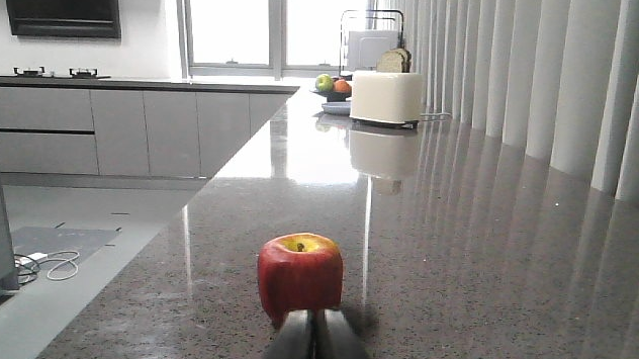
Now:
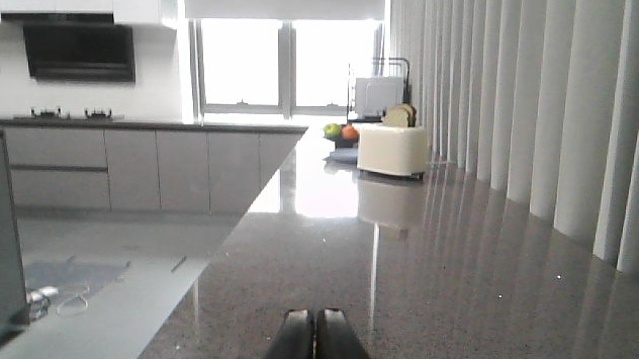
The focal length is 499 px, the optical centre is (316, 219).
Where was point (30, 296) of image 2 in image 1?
[19, 262]
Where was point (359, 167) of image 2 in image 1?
[352, 117]
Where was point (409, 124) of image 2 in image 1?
[404, 70]
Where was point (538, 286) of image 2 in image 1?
[536, 213]
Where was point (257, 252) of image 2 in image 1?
[247, 187]
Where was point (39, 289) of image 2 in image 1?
[28, 255]
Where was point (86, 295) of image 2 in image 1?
[76, 260]
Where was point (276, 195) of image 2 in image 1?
[267, 141]
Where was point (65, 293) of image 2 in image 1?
[54, 259]
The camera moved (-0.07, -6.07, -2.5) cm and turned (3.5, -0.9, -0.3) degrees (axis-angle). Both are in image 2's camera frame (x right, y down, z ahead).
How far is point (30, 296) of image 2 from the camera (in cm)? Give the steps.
Match in image 1: (19, 262)
Lens distortion: small
Corrected for the turn = (19, 262) rotated by (-3.5, 0.9, 0.3) degrees = (27, 291)
Shift in y = 291 − 296 = -5 px, too small to triangulate
Depth ≈ 272.5 cm
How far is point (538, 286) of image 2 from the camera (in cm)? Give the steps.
Match in image 1: (536, 213)
Lens distortion: small
Corrected for the turn = (536, 213) rotated by (-3.5, 0.9, 0.3) degrees = (546, 245)
Shift in y = 245 − 286 = -41 px
Pixels from centre = 245 − 219 = 26 px
Depth = (focal length × move down − pixels from centre × move ahead) / shift = (499 × (-6.07) − 26 × (-2.5)) / (-41) = (-3028.93 − (-65)) / (-41) = -2963.93 / (-41) = 72.3 cm
